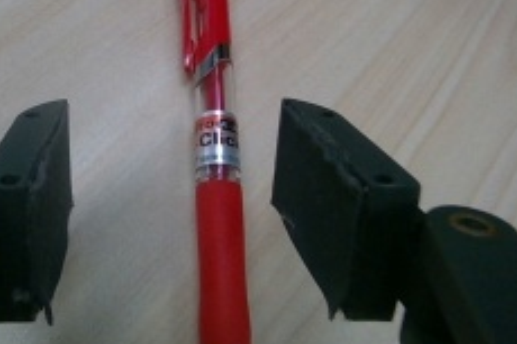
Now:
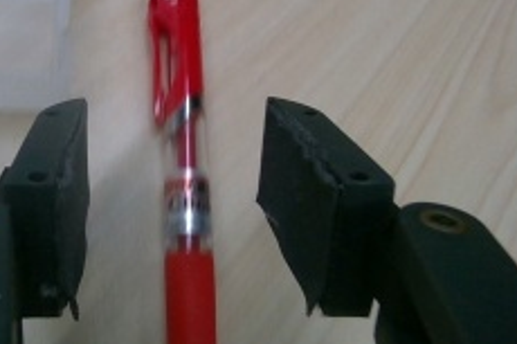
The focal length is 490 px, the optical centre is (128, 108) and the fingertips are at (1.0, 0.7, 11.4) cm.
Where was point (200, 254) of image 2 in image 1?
[230, 181]
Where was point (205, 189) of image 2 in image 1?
[234, 129]
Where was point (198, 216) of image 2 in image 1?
[228, 151]
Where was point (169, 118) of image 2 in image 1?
[198, 67]
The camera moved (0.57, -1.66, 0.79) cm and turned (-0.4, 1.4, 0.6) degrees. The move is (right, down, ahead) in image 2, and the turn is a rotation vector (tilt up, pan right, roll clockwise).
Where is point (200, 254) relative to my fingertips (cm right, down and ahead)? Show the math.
Match in image 1: (230, 181)
Lens distortion: small
Without the rotation = (230, 181) rotated by (0.4, -1.4, -0.6) degrees = (218, 176)
Parallax in y = 176 - 254 = -78 px
Pixels from centre = 176 - 108 = 68 px
Depth = (focal length × move down - pixels from centre × move ahead) / parallax = (490 × (-1.66) - 68 × 0.79) / (-78) = (-813.4 - 53.72) / (-78) = -867.12 / (-78) = 11.1 cm
Right of the camera = (x - centre x) × depth / focal length = (200 - 128) × 11.1 / 490 = 1.6 cm
Down from the camera = (y - centre y) × depth / focal length = (254 - 108) × 11.1 / 490 = 3.3 cm
From the fingertips = (right, down, depth) - fingertips = (1.6, 3.3, 11.1) - (1.0, 0.7, 11.4) = (0.6, 2.6, -0.3) cm
Would the fingertips close on that exact spot? no
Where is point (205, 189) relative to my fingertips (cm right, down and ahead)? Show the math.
Match in image 1: (234, 129)
Lens distortion: small
Without the rotation = (234, 129) rotated by (0.4, -1.4, -0.6) degrees = (222, 124)
Parallax in y = 124 - 189 = -65 px
Pixels from centre = 124 - 108 = 16 px
Depth = (focal length × move down - pixels from centre × move ahead) / parallax = (490 × (-1.66) - 16 × 0.79) / (-65) = (-813.4 - 12.64) / (-65) = -826.04 / (-65) = 12.7 cm
Right of the camera = (x - centre x) × depth / focal length = (205 - 128) × 12.7 / 490 = 2.0 cm
Down from the camera = (y - centre y) × depth / focal length = (189 - 108) × 12.7 / 490 = 2.1 cm
From the fingertips = (right, down, depth) - fingertips = (2.0, 2.1, 12.7) - (1.0, 0.7, 11.4) = (1.0, 1.4, 1.3) cm
Would the fingertips close on that exact spot? maybe
